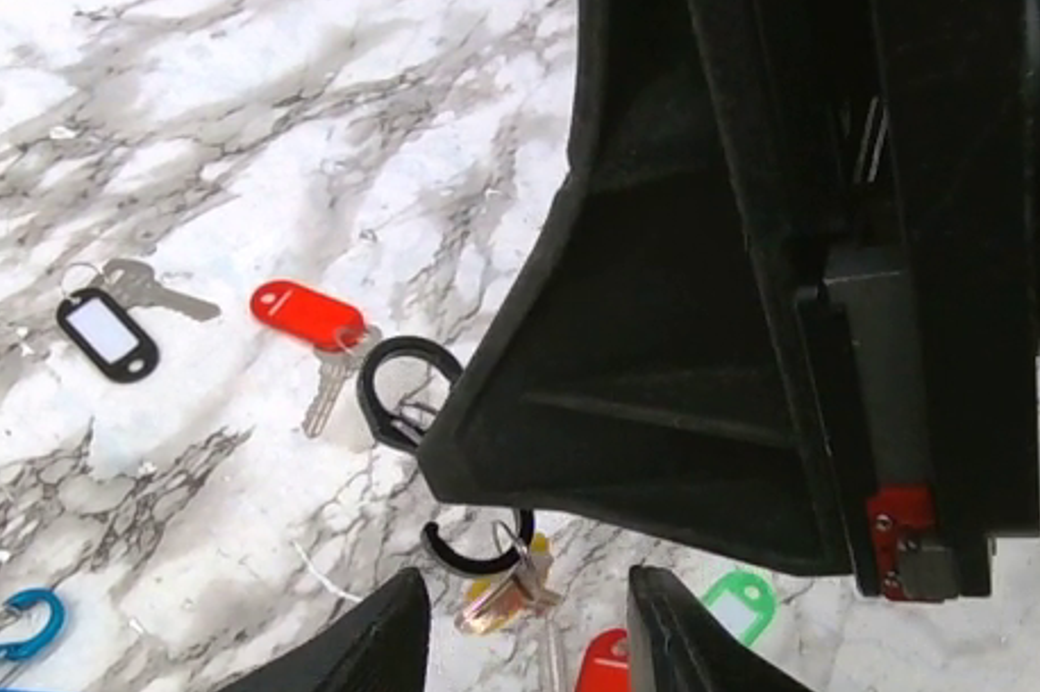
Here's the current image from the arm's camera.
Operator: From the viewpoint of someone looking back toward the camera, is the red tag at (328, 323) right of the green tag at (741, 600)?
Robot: yes
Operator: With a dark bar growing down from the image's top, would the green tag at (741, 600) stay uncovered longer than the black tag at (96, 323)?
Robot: yes
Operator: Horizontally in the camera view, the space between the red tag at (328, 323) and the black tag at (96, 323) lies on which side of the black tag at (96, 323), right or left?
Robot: right
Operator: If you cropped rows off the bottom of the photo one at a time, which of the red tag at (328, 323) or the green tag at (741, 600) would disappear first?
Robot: the green tag
